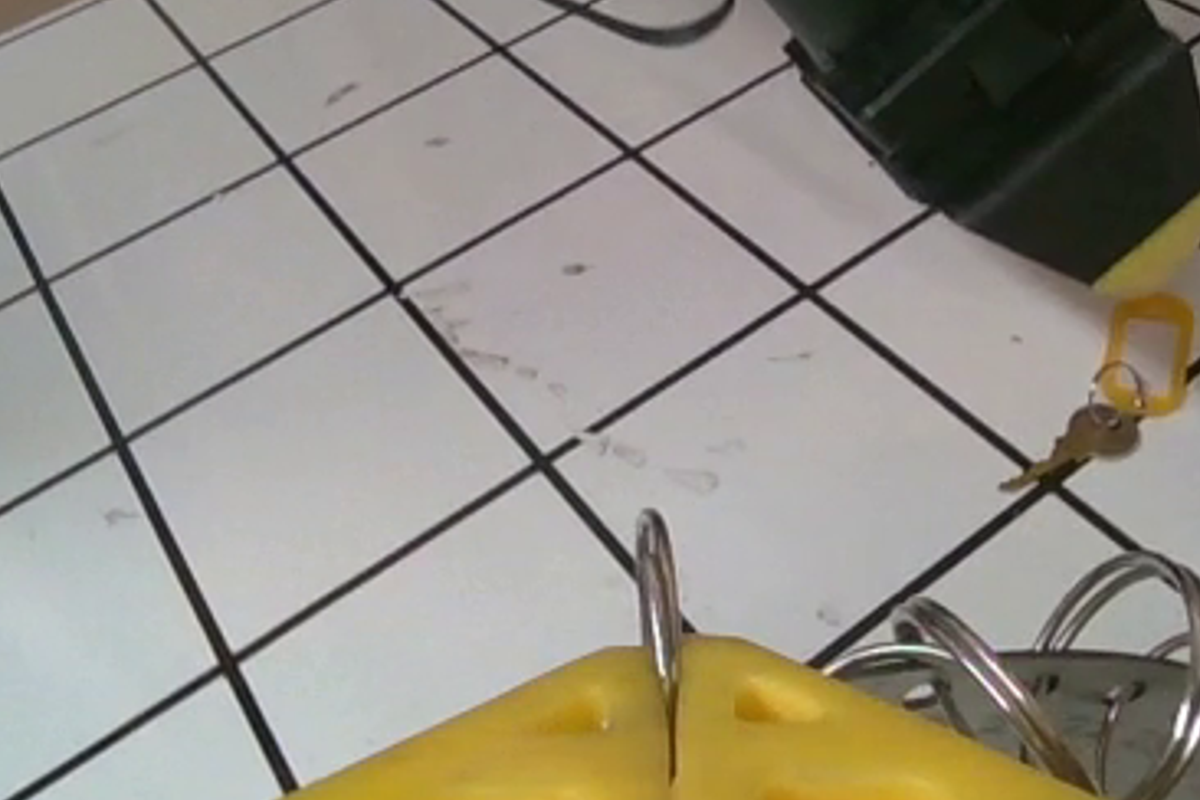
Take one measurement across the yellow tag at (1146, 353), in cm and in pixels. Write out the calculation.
Physical size ≈ 2.1 cm
Endpoints: (1110, 345), (1187, 362)
Apparent size = √((1187 − 1110)² + (362 − 345)²) = 79 px
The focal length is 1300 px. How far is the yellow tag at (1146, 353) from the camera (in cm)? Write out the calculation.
Depth = focal length × physical size / apparent size = 1300 × 2.1 / 79 = 34.6 cm
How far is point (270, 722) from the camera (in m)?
0.328
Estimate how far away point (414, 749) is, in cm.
7.5
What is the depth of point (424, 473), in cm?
38.1
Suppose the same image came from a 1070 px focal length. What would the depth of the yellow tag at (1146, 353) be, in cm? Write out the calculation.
Depth = focal length × physical size / apparent size = 1070 × 2.1 / 79 = 28.4 cm
